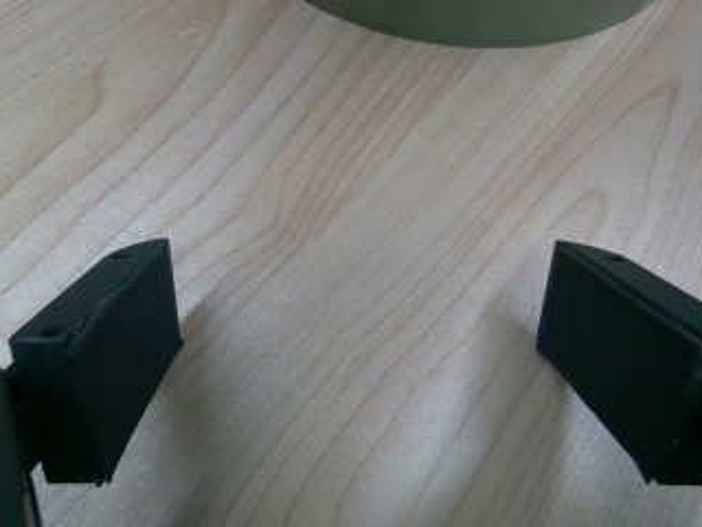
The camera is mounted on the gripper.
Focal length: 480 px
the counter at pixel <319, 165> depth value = 122 mm
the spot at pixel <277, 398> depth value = 96 mm
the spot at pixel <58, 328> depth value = 62 mm
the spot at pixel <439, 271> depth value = 111 mm
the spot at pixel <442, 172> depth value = 123 mm
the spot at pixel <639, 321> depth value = 67 mm
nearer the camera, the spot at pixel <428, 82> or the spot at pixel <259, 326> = The spot at pixel <259, 326>
